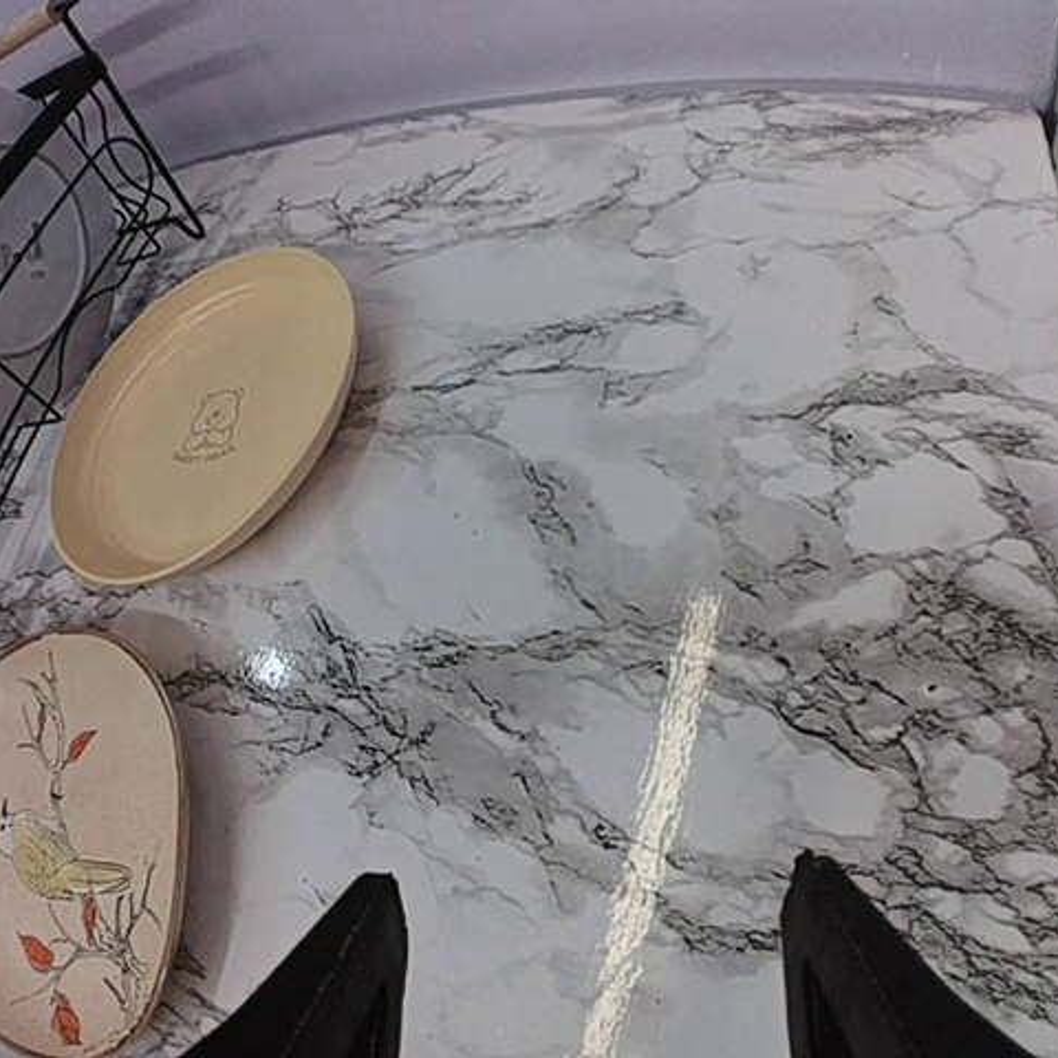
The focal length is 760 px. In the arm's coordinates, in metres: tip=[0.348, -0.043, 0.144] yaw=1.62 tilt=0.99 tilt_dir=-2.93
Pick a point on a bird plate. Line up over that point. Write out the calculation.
Bird plate: pixel (58, 803)
Spot straight below the gripper: (690, 902)
Offset right in the picture ≈ -0.272 m
Offset up in the picture ≈ 0.020 m
Picture right, in the arm's axes = (cos(yaw), sin(yaw)) = (cos(1.62), sin(1.62)) = (-0.049, 0.999)
Picture up, in the arm's axes = (-sin(yaw), cos(yaw)) = (-0.999, -0.049)
Move = offset right · picture right + offset up · picture up = -0.272 · (-0.049, 0.999) + 0.020 · (-0.999, -0.049) = (-0.007, -0.273) m
New position = tip + move = (0.348, -0.043) + (-0.007, -0.273) = (0.341, -0.316) m
Distance to move = √((-0.007)² + (-0.273)²) = 0.273 m
Lined up already (within 0.02 m)? 0.273 ≥ 0.02, so no
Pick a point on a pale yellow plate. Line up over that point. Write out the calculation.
Pale yellow plate: pixel (206, 413)
Spot straight below the gripper: (690, 902)
Offset right in the picture ≈ -0.233 m
Offset up in the picture ≈ 0.224 m
Picture right, in the arm's axes = (cos(yaw), sin(yaw)) = (cos(1.62), sin(1.62)) = (-0.049, 0.999)
Picture up, in the arm's axes = (-sin(yaw), cos(yaw)) = (-0.999, -0.049)
Move = offset right · picture right + offset up · picture up = -0.233 · (-0.049, 0.999) + 0.224 · (-0.999, -0.049) = (-0.212, -0.244) m
New position = tip + move = (0.348, -0.043) + (-0.212, -0.244) = (0.136, -0.287) m
Distance to move = √((-0.212)² + (-0.244)²) = 0.323 m
Lined up already (within 0.02 m)? 0.323 ≥ 0.02, so no
